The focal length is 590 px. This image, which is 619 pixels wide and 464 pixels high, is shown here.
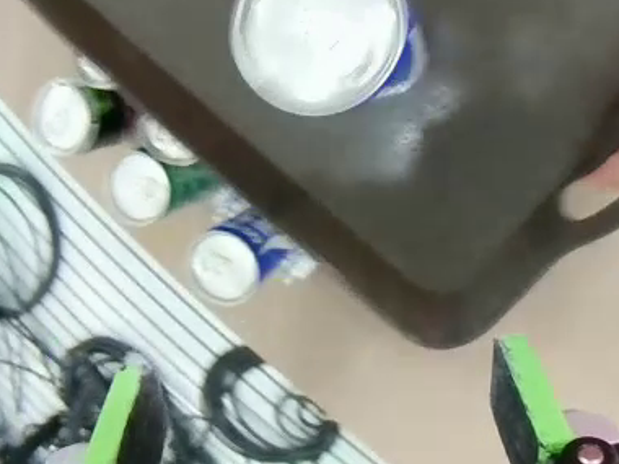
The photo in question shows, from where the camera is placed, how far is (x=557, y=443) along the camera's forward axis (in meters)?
0.096

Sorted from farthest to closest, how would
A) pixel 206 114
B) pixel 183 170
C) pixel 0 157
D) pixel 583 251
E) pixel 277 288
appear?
pixel 0 157 > pixel 277 288 > pixel 583 251 > pixel 183 170 > pixel 206 114

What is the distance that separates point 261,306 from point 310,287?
0.173 feet

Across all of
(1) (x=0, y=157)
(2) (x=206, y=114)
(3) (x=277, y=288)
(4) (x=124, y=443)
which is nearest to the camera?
(4) (x=124, y=443)

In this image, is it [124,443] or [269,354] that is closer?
[124,443]

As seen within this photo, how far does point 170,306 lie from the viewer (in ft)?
2.443

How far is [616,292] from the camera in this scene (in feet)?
1.512

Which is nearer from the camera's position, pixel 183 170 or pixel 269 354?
pixel 183 170

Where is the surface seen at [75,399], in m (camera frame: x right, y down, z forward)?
(-0.343, 0.243, 0.789)

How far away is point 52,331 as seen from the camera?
2.673ft

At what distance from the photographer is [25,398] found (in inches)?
33.79

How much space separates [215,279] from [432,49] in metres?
0.203

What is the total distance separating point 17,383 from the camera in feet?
2.804

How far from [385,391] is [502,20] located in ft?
1.172

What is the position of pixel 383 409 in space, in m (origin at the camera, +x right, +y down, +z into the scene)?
(0.068, 0.170, 0.543)

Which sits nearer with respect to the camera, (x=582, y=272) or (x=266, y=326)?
(x=582, y=272)

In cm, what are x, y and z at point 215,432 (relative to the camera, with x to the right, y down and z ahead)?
(-13.1, 27.1, 76.4)

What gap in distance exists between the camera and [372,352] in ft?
1.740

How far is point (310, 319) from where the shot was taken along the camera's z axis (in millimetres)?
538

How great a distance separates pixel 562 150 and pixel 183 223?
13.86 inches

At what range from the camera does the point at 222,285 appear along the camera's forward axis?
39.3 cm

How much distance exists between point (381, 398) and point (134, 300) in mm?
377

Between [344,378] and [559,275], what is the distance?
21.9 centimetres
